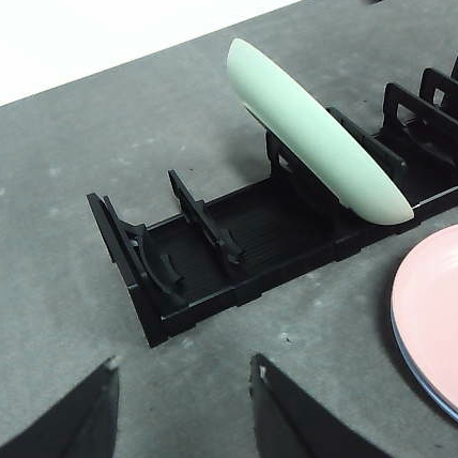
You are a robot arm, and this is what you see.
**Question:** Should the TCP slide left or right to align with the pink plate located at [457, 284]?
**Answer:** right

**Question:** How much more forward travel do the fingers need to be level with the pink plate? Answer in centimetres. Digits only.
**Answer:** 24.6

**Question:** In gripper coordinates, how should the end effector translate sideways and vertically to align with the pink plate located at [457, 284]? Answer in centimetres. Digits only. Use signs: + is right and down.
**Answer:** [21.2, 8.5]

